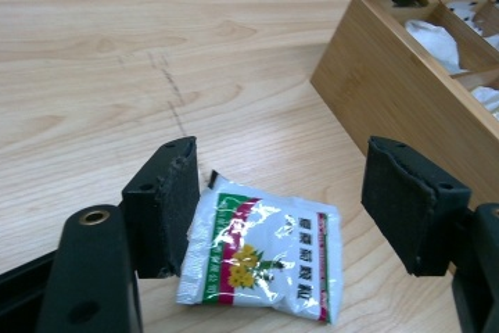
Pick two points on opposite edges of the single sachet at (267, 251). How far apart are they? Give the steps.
Actual size ~ 5.9 cm
Endpoints: (257, 305), (279, 196)
Apparent size = sqrt((279 - 257)**2 + (305 - 196)**2) = 111 px
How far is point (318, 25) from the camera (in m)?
0.296
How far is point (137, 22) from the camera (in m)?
0.226
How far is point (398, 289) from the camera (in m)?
0.166
